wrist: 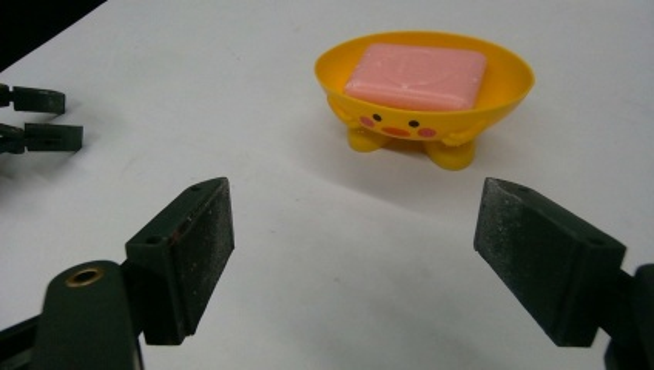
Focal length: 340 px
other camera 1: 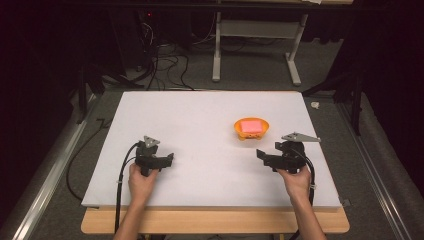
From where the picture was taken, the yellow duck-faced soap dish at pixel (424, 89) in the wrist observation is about 18.8 centimetres away.
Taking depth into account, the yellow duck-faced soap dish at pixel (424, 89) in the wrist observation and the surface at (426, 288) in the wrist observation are 11.0 centimetres apart.
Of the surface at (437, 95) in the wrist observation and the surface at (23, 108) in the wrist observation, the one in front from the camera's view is the surface at (437, 95) in the wrist observation.
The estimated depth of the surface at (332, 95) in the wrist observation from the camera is 20.3 centimetres.
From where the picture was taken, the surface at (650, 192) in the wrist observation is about 18.6 centimetres away.
